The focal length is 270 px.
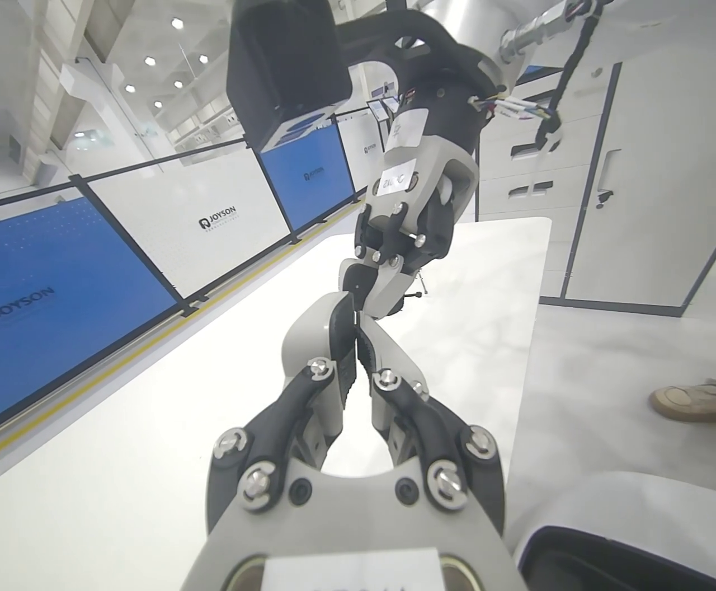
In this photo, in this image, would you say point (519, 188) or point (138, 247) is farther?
point (138, 247)

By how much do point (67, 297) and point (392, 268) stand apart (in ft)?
9.048

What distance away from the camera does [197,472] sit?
275 mm

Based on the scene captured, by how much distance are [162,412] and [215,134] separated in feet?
14.873

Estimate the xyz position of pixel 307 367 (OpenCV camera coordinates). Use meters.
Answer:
(-0.017, 0.019, 0.090)

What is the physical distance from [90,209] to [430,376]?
8.666 feet

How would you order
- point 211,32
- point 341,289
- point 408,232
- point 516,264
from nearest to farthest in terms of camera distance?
1. point 408,232
2. point 341,289
3. point 516,264
4. point 211,32

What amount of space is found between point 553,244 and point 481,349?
1037mm

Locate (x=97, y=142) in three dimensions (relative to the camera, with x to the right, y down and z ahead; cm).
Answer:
(-323.5, -214.4, 306.2)

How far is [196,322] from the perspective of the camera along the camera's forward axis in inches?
86.78

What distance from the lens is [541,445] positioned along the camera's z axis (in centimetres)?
75.5

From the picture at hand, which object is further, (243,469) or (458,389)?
(458,389)

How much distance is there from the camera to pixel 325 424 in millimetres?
92

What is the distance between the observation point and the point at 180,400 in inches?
14.89

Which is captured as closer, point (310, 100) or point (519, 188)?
point (310, 100)

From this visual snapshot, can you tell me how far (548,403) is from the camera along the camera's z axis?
33.13 inches

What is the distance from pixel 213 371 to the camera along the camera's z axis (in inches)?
16.25

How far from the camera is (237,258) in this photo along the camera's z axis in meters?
2.623

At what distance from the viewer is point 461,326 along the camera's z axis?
32.7 centimetres

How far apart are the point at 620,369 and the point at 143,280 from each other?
3067 mm

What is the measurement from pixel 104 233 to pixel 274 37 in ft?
8.726

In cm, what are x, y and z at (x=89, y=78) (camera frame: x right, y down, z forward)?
(-319.9, -283.8, 287.5)

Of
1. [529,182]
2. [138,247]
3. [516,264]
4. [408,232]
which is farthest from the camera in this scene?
[138,247]
